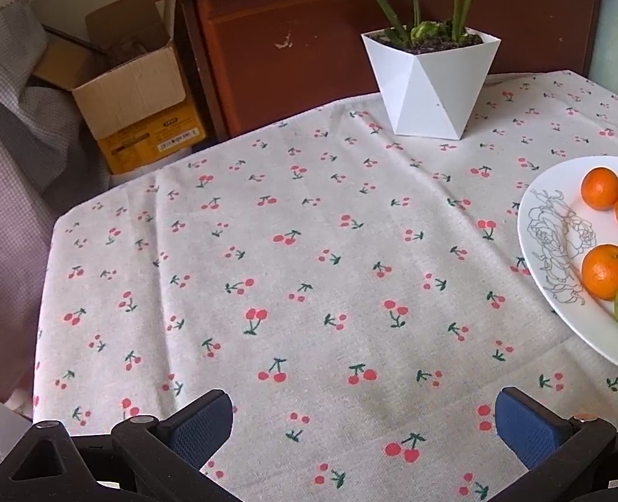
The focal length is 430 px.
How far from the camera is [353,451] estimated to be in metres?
0.17

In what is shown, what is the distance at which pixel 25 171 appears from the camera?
0.40 metres

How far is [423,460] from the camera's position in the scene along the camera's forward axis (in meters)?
0.17

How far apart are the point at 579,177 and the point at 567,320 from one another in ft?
0.44

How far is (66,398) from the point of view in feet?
0.70

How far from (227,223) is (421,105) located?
174 mm

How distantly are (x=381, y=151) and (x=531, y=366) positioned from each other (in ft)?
0.70

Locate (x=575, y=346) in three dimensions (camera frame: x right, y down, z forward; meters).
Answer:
(0.136, 0.048, 0.190)

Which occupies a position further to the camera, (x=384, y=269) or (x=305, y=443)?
(x=384, y=269)

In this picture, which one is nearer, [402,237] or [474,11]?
[402,237]

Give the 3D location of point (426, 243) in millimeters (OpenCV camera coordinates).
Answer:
(71, -5, 259)

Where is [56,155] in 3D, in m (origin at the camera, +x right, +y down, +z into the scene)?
(-0.289, -0.112, 0.429)

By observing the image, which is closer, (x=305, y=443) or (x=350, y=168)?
(x=305, y=443)

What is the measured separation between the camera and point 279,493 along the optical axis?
166 mm

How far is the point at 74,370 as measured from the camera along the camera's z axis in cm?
22.8

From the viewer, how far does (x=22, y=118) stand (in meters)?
0.36

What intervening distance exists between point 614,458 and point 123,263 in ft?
0.97

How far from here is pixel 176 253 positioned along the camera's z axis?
28.7cm

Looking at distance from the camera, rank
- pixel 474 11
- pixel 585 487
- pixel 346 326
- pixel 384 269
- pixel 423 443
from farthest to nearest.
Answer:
pixel 474 11, pixel 384 269, pixel 346 326, pixel 423 443, pixel 585 487

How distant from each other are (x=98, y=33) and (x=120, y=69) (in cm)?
28.5

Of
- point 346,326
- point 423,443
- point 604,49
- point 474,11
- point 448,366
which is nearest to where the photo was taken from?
point 423,443

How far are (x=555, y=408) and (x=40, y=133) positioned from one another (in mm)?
501

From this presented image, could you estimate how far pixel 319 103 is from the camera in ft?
1.28
